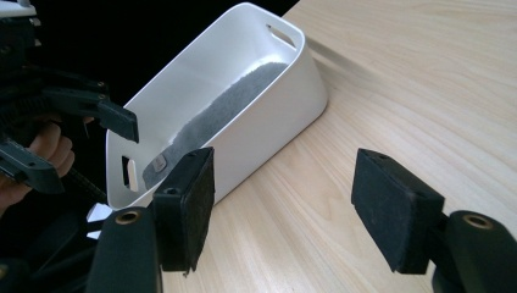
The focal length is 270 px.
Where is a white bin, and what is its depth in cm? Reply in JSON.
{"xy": [250, 39], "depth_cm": 40.9}
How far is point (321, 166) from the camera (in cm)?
28.8
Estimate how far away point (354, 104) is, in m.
0.306
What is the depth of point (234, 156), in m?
0.283
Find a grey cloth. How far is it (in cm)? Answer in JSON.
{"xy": [196, 132], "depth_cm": 32.7}
